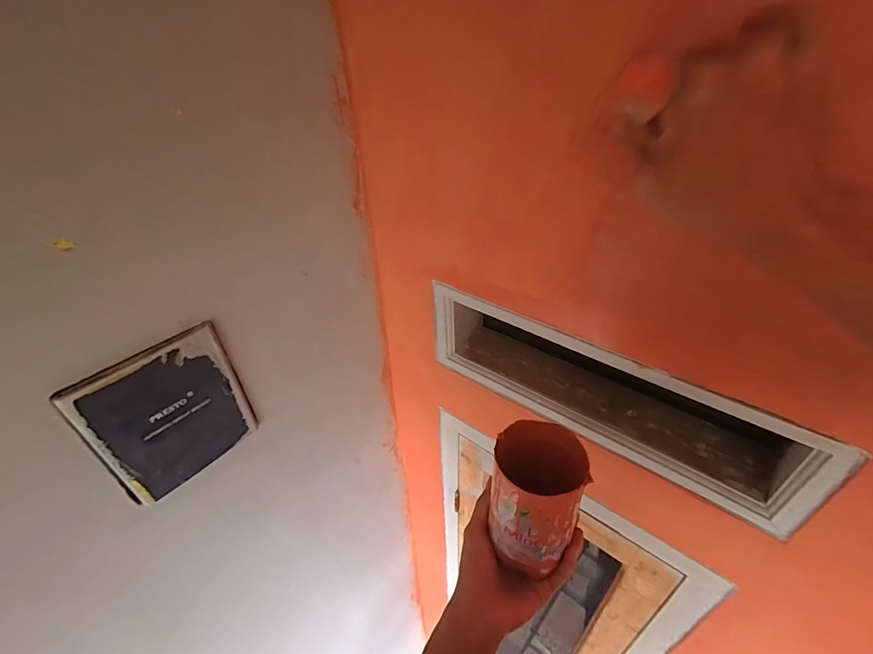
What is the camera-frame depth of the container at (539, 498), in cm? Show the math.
Opposite edges: (549, 422), (533, 577)
Actual size across the view ~ 15.1 cm
Apparent size = sqrt((549 - 533)**2 + (577 - 422)**2) = 156 px
Focal length ~ 410 px
Distance from the camera = focal length * actual size / apparent size = 410 * 15.1 / 156 = 39.7 cm
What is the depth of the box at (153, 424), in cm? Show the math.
Opposite edges: (93, 453), (240, 381)
Actual size across the view ~ 18.7 cm
Apparent size = sqrt((240 - 93)**2 + (453 - 381)**2) = 164 px
Distance from the camera = focal length * actual size / apparent size = 410 * 18.7 / 164 = 46.8 cm
